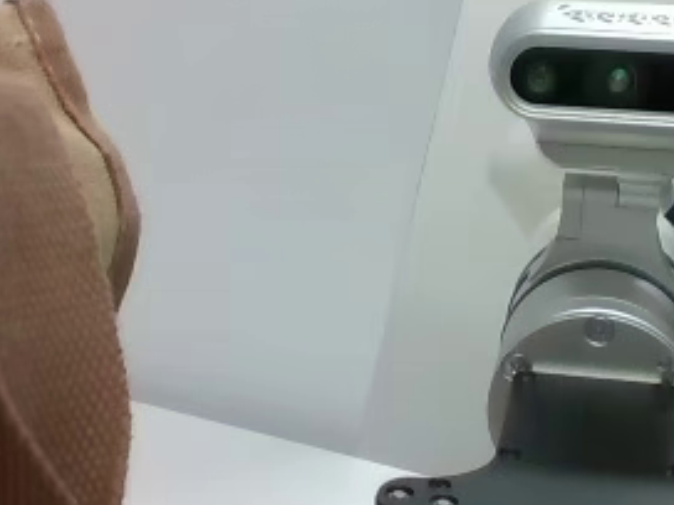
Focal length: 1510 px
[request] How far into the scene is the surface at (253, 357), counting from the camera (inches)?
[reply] Looks like 32.8 in.
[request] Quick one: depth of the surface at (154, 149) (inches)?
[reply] Estimated at 32.3 in.
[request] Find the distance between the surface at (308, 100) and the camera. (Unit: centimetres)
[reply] Its depth is about 81.1 cm.
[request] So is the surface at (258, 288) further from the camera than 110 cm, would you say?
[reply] nope
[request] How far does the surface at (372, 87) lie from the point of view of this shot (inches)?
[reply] Looks like 31.8 in.
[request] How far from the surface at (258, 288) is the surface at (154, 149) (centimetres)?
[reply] Straight line: 9.4 cm.
